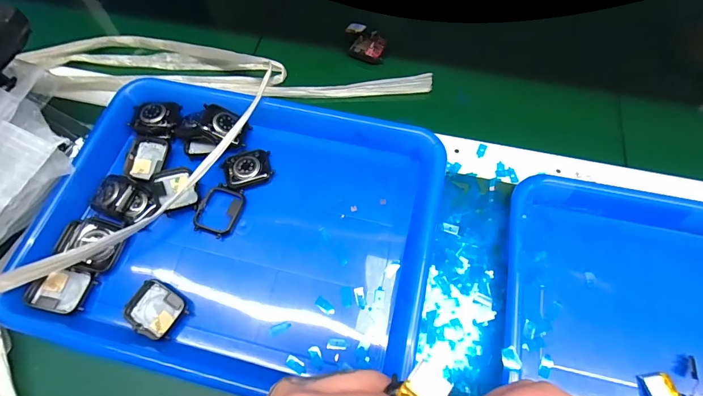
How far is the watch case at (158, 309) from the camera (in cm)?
29.9
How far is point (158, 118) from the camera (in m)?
0.360
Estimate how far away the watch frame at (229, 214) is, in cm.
33.3
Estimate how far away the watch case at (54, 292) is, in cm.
30.1
